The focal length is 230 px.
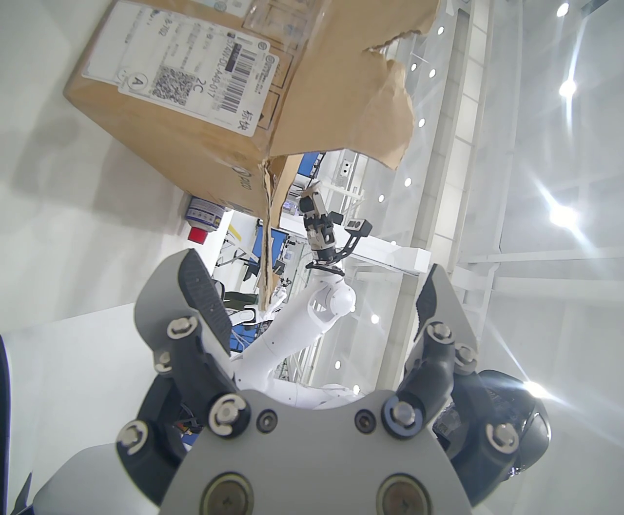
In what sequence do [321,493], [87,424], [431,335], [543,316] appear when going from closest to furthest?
1. [321,493]
2. [431,335]
3. [87,424]
4. [543,316]

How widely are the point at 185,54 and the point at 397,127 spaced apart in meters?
0.170

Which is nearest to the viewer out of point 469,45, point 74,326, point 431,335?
point 431,335

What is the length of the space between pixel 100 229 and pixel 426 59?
811.3 centimetres

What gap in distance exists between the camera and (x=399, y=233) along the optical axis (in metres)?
6.033

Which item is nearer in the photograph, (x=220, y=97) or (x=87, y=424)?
(x=220, y=97)

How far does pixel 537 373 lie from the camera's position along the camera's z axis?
3497mm

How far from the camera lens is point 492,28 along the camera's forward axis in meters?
4.920

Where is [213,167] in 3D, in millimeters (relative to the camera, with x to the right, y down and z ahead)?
(-99, -85, 217)

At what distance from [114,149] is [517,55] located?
7.287 m

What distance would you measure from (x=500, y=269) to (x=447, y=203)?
1848 mm

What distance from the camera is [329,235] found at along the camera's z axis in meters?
0.523

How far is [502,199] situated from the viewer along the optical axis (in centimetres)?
458.7

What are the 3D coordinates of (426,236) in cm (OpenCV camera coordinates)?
(267.9, -51.2, 576.7)

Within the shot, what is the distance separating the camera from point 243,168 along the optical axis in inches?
7.67

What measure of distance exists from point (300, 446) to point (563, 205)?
17.861 feet

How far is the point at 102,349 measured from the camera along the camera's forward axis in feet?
1.027

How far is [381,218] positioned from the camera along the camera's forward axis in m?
6.576

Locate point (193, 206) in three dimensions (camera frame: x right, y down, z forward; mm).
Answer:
(-246, -102, 452)

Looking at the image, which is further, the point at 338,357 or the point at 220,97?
the point at 338,357

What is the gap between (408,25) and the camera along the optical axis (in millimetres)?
126

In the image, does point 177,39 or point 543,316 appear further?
point 543,316

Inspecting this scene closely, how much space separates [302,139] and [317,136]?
0.013 meters
